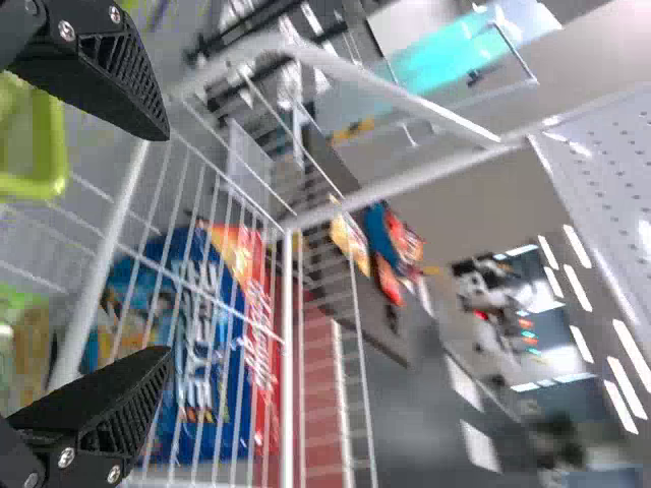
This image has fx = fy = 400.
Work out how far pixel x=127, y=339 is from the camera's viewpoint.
1.4 feet
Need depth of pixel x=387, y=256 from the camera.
5.2 feet
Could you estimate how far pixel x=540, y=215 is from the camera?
6.9 feet
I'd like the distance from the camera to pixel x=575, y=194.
1.3 feet
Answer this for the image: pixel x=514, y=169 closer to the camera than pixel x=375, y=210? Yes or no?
no
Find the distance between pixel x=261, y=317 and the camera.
1.6 feet
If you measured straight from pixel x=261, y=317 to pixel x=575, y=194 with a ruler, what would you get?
1.2 feet
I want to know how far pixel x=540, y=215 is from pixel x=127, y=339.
7.1 feet
